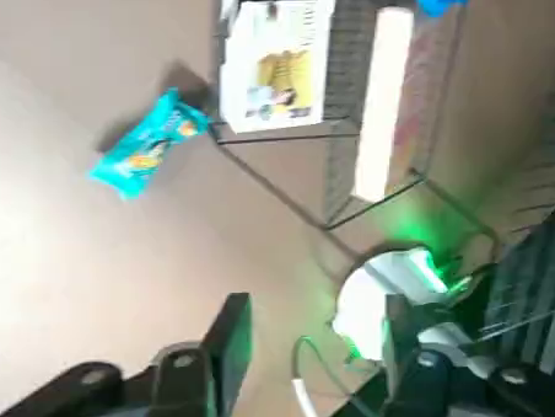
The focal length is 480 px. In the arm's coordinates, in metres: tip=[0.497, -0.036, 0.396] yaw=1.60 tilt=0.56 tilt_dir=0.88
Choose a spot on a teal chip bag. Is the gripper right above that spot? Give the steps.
Teal chip bag: at (128, 166)
Going straight down, the gripper lands at: (171, 41)
Offset right in the image ≈ -0.064 m
Offset up in the image ≈ -0.106 m
Image right, in the arm's axes = (cos(yaw), sin(yaw)) = (cos(1.60), sin(1.60)) = (-0.029, 1.000)
Image up, in the arm's axes = (-sin(yaw), cos(yaw)) = (-1.000, -0.029)
Move = offset right · image right + offset up · image up = -0.064 · (-0.029, 1.000) + (-0.106) · (-1.000, -0.029) = (0.108, -0.061) m
Target = tip + move = (0.497, -0.036) + (0.108, -0.061) = (0.605, -0.097) m
Length of the move = √(0.108² + (-0.061)²) = 0.124 m
Lined up (within 0.02 m)? 0.124 ≥ 0.02, so no
